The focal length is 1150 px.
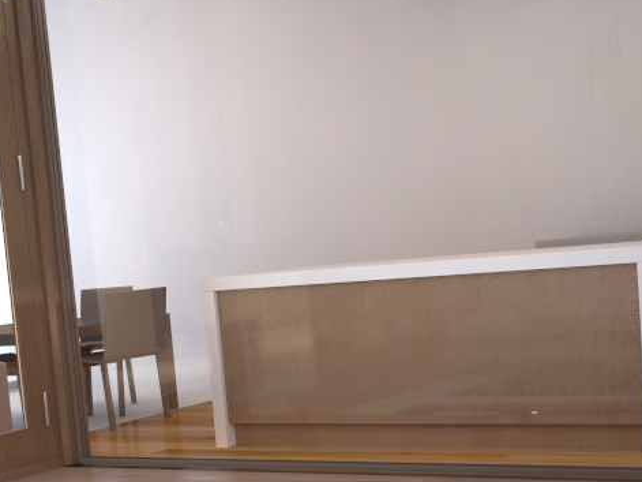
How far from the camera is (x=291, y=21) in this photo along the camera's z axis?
4.38m

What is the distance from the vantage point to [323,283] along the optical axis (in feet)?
14.3

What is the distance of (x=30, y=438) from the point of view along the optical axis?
5018 millimetres

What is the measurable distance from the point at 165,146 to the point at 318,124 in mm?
750

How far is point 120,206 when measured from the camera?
494cm

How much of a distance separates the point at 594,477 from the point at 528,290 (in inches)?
27.1

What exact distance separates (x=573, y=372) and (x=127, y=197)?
2.09m

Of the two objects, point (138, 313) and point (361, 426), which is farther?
point (138, 313)

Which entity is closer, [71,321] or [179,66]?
[179,66]

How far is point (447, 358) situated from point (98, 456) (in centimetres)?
182

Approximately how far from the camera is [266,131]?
4473 millimetres

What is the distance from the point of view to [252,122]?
4510 millimetres

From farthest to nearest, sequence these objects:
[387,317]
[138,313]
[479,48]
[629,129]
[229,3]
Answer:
[138,313]
[229,3]
[387,317]
[479,48]
[629,129]

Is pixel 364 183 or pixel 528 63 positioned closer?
pixel 528 63

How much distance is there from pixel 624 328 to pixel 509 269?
0.47m

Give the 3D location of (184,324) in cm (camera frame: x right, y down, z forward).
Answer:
(-53, 34, 477)

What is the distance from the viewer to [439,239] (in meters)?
4.04

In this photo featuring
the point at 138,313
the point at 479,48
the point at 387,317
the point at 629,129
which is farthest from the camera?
the point at 138,313

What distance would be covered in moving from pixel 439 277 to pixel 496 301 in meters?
0.24

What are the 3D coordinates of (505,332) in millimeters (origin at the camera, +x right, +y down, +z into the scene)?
(635, 313, 3901)

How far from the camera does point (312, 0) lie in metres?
4.32

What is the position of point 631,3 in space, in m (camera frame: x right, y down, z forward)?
(0.96, -0.75, 3.58)

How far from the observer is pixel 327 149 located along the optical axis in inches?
170
